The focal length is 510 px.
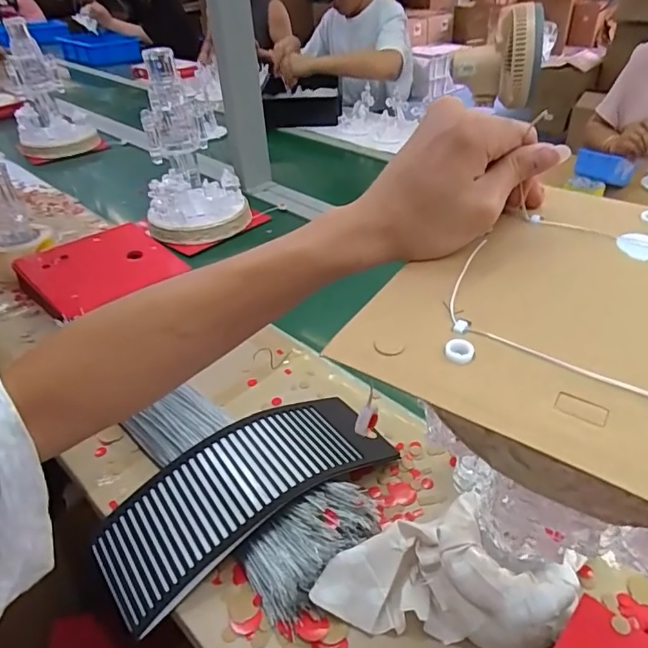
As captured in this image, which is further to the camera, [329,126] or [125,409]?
[329,126]

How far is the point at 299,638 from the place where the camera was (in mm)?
439

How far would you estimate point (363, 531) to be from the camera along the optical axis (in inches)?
19.61

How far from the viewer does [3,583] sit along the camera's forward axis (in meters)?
0.312

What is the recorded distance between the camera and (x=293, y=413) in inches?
24.23

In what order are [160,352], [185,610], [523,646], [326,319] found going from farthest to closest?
1. [326,319]
2. [185,610]
3. [523,646]
4. [160,352]

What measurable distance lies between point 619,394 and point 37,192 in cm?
147.6

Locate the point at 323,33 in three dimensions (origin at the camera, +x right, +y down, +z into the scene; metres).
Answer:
(0.007, -1.106, 1.986)

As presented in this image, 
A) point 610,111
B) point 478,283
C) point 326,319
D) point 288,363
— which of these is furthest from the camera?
point 610,111

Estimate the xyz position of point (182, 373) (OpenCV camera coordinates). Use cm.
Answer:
(-8.7, 3.1, 32.5)

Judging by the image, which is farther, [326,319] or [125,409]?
[326,319]

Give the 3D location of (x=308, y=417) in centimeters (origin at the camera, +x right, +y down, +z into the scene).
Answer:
(-1.7, 11.3, 61.5)

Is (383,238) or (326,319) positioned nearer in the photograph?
(383,238)

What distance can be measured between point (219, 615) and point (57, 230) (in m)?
0.926

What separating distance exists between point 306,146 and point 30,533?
1.536 meters

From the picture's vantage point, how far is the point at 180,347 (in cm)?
30.6

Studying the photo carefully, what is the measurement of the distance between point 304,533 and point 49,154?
1.558 meters

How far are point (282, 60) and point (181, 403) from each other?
1.594m

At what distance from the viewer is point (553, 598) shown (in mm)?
393

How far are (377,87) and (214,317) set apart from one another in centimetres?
152.0

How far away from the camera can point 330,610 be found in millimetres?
446

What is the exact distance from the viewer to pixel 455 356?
0.743 feet

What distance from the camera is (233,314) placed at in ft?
0.990
